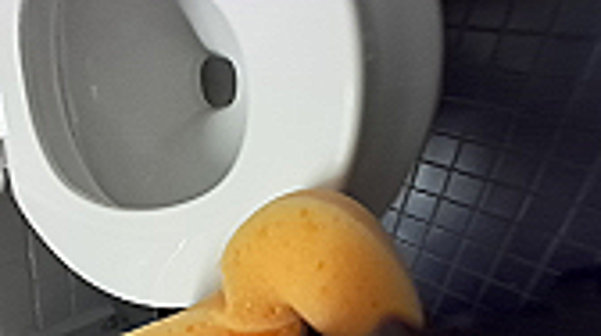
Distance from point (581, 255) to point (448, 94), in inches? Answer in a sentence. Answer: A straight line from point (448, 94) to point (581, 255) would be 11.4 in long.
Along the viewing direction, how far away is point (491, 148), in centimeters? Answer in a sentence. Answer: In camera coordinates, point (491, 148) has a depth of 46.1 cm.
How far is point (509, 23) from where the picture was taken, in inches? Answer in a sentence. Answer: The camera sees point (509, 23) at a depth of 16.5 in.
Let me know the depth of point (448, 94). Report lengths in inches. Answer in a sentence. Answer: Seen from the camera, point (448, 94) lies at a depth of 18.8 in.
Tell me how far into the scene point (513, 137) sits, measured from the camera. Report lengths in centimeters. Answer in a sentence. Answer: Point (513, 137) appears at a camera distance of 44.4 cm.
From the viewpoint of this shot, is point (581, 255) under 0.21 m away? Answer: nope
